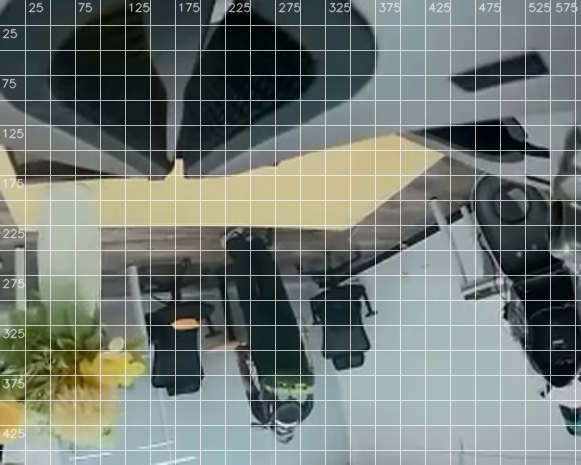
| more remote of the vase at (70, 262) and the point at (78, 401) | the vase at (70, 262) |
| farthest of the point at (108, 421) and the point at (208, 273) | the point at (208, 273) |
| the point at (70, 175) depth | 19.7cm |
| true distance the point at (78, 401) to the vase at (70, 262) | 13.2cm |
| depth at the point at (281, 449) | 279.3cm |
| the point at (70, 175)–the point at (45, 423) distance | 19.6cm |
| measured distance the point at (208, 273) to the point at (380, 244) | 171.7cm |
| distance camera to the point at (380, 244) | 323.0cm |
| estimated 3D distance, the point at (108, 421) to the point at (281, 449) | 335.6cm |
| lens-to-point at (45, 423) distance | 14.5cm |
